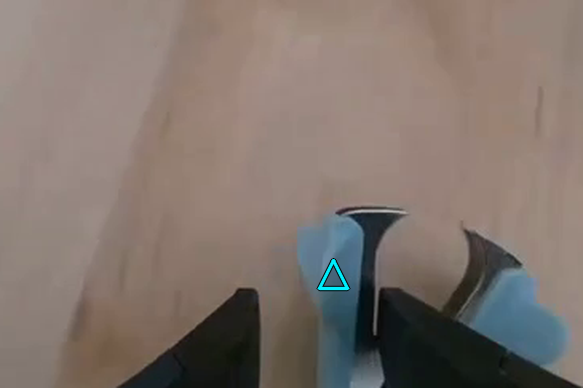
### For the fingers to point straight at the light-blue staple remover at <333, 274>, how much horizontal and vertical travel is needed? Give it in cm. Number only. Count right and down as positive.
(0.2, -1.0)

